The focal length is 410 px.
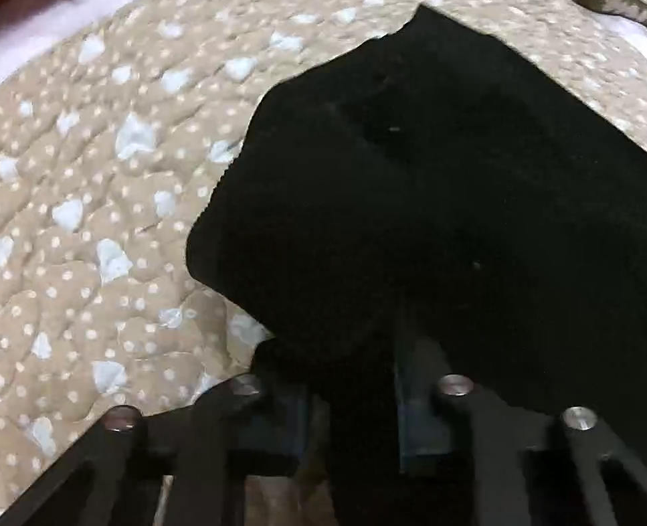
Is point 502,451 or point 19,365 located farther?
point 19,365

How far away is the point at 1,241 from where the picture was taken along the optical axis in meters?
0.12

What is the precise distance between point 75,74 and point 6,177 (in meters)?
0.05

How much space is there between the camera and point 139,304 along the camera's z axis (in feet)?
0.41

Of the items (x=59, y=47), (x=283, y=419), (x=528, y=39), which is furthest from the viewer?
(x=528, y=39)

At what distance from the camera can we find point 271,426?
0.267 feet

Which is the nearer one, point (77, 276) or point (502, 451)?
point (502, 451)

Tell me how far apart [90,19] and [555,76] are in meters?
0.30

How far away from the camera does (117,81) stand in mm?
144

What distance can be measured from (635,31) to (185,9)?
59.9 centimetres

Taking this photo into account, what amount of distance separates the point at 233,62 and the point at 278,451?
15.7cm

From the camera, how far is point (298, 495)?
111 millimetres

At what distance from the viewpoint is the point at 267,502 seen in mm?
108

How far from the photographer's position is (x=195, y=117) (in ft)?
0.49

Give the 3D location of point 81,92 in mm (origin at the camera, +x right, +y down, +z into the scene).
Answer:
(-102, -67, 140)

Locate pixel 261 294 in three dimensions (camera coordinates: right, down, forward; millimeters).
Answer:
(-16, 9, 110)

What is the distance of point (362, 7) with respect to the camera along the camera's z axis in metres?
0.22

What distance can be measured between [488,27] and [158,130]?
0.823ft

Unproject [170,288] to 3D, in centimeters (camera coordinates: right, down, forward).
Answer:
(-4.9, 0.9, 12.7)

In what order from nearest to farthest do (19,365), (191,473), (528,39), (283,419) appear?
(191,473)
(283,419)
(19,365)
(528,39)

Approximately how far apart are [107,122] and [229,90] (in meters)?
0.05

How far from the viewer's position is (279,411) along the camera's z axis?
8.5 centimetres

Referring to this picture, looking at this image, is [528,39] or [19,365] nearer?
[19,365]
